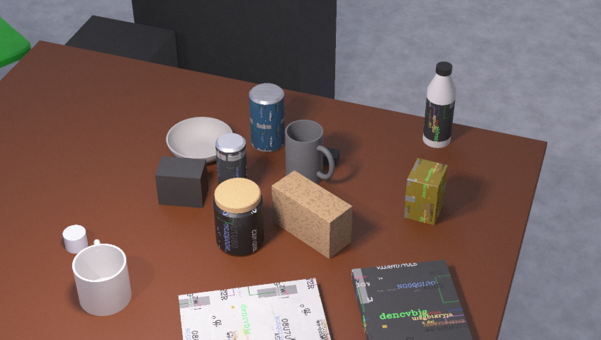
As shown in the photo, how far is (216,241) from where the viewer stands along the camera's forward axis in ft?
5.793

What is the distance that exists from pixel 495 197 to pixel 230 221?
1.651ft

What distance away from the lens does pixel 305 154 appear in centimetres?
183.3

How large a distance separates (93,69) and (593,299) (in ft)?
4.821

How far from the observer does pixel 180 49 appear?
2.969 metres

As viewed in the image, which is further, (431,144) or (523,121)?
(523,121)

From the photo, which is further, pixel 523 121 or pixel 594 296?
pixel 523 121

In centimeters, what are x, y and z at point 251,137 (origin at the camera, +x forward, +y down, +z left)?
(196.9, -6.2, 9.5)

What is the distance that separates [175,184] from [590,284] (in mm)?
1437

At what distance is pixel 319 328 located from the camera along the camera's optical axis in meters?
1.604

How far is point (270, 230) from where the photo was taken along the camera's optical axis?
1.800 metres

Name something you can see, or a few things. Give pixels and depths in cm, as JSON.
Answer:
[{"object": "jar", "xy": [239, 216], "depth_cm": 168.9}]

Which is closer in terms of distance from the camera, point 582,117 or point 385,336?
point 385,336

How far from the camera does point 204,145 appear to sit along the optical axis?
1977 millimetres

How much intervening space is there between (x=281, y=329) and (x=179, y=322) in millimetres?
168

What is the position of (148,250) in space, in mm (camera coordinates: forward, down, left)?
(1764, 139, 263)

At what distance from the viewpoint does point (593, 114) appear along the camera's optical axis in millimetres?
3378

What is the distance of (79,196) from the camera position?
73.66 inches
